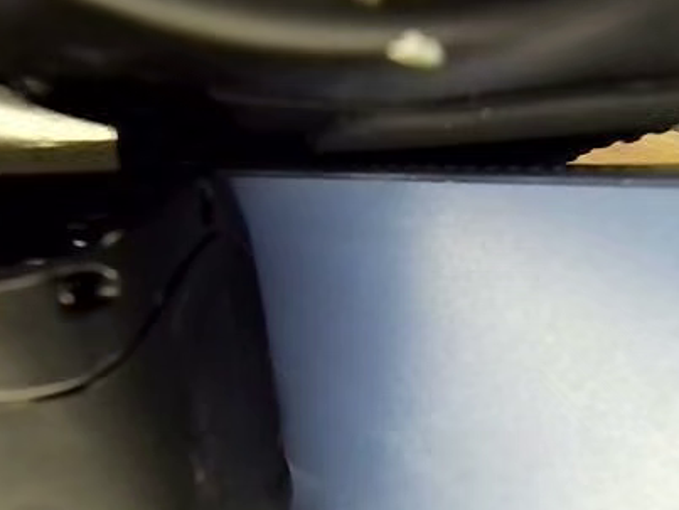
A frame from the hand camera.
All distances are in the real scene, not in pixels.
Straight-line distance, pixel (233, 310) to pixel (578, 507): 5.2 cm.
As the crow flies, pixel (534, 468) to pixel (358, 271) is 3.5 cm.
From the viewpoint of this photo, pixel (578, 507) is 6.5 cm away.
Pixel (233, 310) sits 6.5 cm from the camera.
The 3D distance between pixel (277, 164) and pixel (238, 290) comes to 1.7 cm.
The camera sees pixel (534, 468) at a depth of 6.5 cm.
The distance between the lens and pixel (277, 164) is 6.6 cm.
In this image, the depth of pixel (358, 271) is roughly 6.6 cm.
